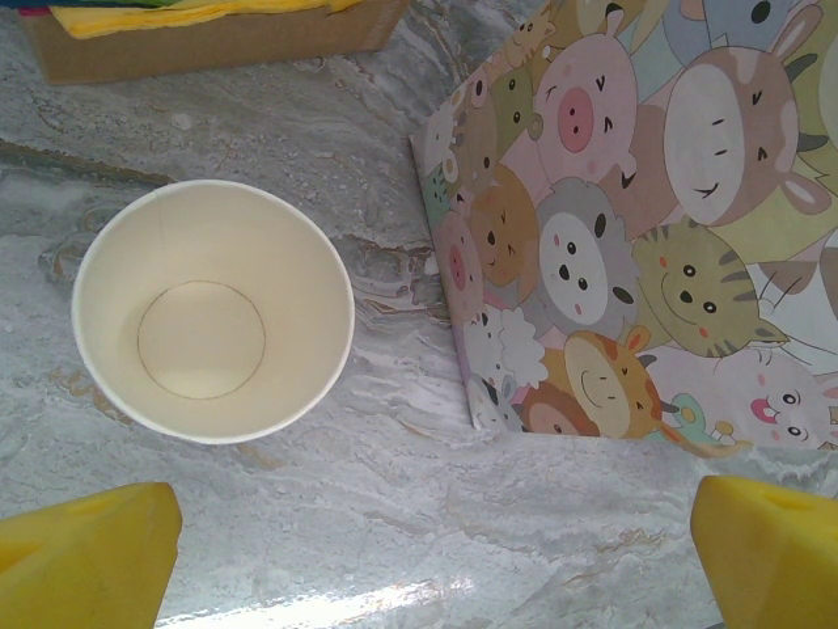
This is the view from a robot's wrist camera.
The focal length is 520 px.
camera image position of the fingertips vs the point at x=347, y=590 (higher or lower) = higher
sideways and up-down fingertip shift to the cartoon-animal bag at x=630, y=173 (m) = right: 0.08 and up: 0.04
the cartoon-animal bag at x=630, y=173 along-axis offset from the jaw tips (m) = 0.13
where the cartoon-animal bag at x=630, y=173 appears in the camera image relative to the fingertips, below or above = above
